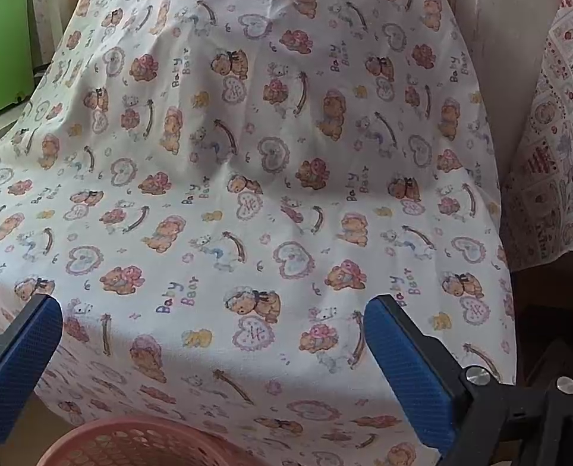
Find out if the point at [510, 265] is farther than 40 cm from the camera
Return JSON.
Answer: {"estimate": true}
How far is the point at [198, 47] from where the picture was taken (cm)? A rough figure will do. Return JSON.
Answer: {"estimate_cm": 32}
What's the depth of the point at [263, 41] in this frame (cm)? A rough figure will do. Return JSON.
Answer: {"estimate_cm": 31}
what depth is the point at [415, 28] at
[cm] A rough figure will do. Return JSON.
Answer: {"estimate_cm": 37}
Camera-wise, the point at [261, 440] or the point at [5, 53], which is closer? Return JSON.
Answer: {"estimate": "point at [261, 440]"}
distance the point at [263, 41] and the point at [415, 28]
[cm] A rough figure will do. Return JSON.
Answer: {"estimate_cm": 20}
